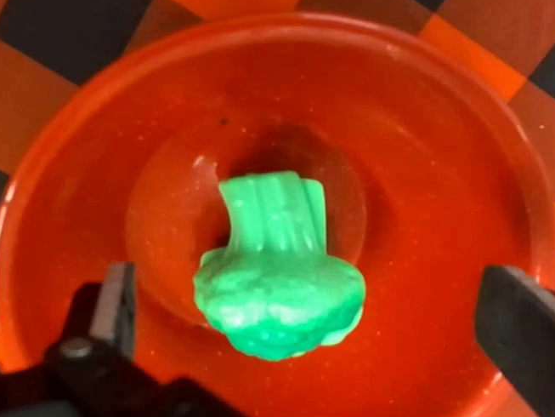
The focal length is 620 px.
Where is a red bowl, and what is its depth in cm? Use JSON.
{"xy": [315, 95], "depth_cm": 19.9}
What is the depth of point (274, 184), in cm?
20.1
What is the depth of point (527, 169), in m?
0.164
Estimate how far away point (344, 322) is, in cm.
19.3
